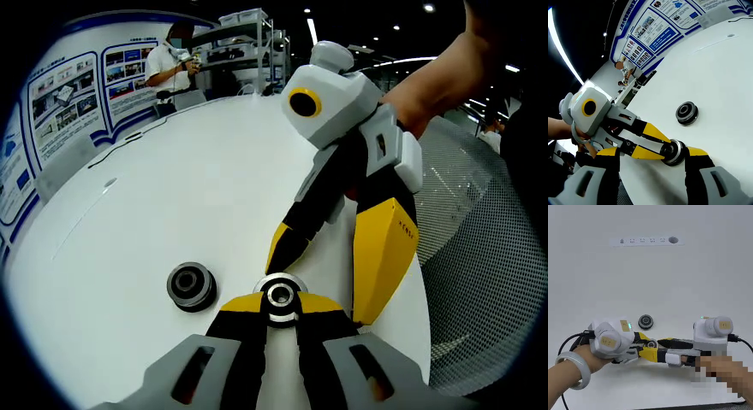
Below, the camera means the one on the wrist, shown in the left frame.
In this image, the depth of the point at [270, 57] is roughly 210.0 cm.
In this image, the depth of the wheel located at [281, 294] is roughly 12.7 cm.
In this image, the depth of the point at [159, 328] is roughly 10.5 cm.
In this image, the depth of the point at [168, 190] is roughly 25.8 cm.
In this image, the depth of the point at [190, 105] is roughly 129.1 cm.
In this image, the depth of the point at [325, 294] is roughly 13.8 cm.
